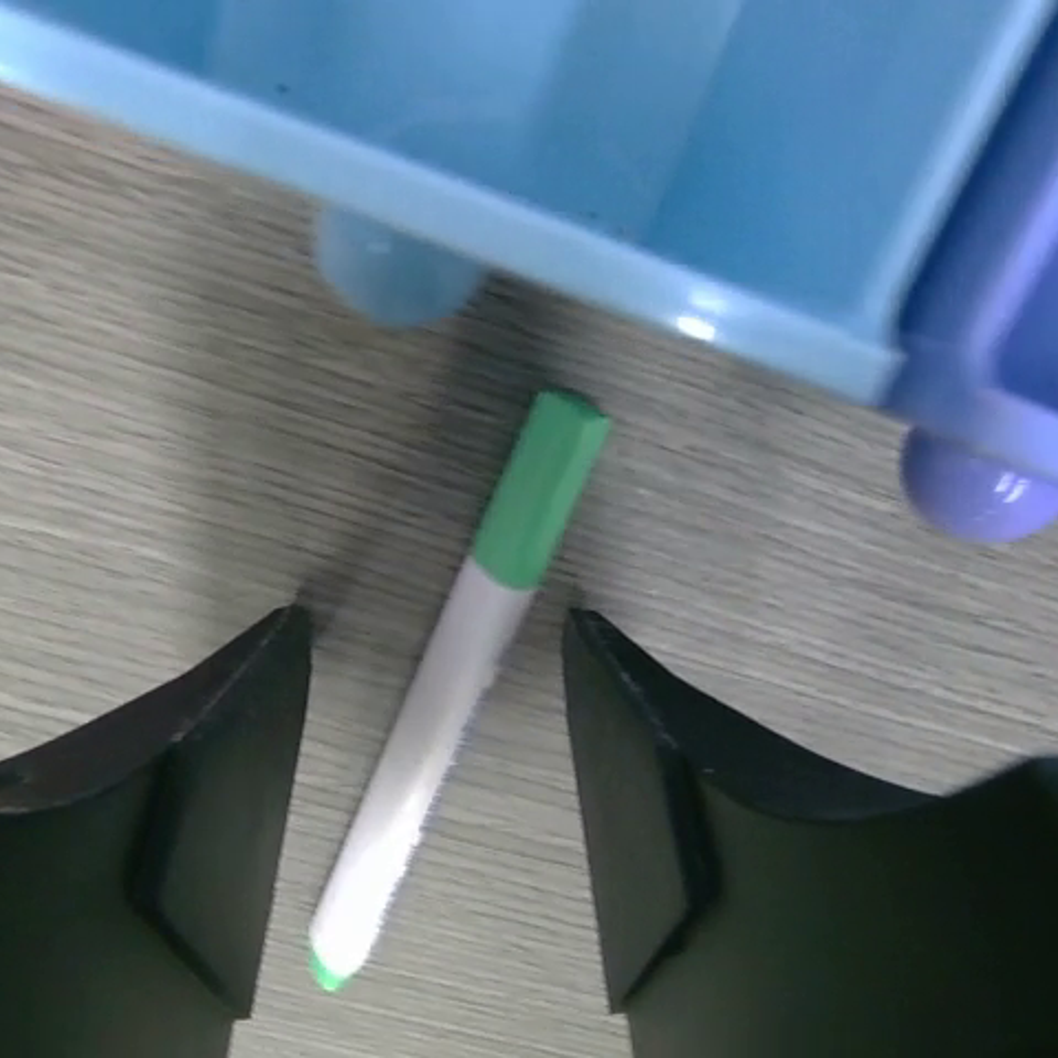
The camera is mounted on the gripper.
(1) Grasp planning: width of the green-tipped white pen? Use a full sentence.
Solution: Edge to edge, the green-tipped white pen spans 1.2 cm.
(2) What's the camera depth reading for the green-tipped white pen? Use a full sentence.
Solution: Looking through the camera, the green-tipped white pen is about 13.3 cm away.
